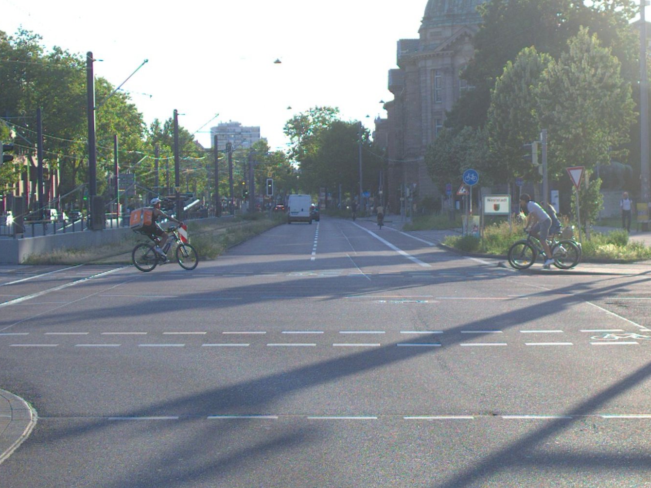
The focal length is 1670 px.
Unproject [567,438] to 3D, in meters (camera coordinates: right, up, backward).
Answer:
(1.61, -1.28, -11.07)

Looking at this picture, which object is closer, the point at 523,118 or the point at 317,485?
the point at 317,485

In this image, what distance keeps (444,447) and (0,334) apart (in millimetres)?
10566

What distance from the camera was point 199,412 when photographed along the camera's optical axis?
12.4 meters

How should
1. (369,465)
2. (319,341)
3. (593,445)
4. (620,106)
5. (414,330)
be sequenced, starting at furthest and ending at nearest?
1. (620,106)
2. (414,330)
3. (319,341)
4. (593,445)
5. (369,465)

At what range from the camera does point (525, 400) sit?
1320 centimetres

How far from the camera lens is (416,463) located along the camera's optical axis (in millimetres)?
10046

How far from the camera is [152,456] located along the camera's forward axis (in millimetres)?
10314

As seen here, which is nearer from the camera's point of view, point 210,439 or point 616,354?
point 210,439

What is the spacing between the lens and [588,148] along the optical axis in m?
55.4

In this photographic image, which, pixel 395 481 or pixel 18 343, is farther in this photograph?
pixel 18 343

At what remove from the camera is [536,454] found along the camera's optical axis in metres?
10.3

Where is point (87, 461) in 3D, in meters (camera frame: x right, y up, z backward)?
(-1.43, -1.30, -10.09)

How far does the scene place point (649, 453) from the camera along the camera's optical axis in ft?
33.9

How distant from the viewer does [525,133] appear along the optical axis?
6951 centimetres

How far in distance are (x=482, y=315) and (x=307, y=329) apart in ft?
10.8

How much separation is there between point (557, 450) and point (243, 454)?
2027 mm

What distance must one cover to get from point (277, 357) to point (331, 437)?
5747 millimetres

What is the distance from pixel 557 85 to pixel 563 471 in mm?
46968

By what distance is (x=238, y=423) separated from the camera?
11.9 metres

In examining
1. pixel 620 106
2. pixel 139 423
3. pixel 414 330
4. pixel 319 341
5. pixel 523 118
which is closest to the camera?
pixel 139 423

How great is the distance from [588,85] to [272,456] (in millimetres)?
46484

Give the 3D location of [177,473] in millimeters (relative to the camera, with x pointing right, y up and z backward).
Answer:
(-851, -1310, -9622)
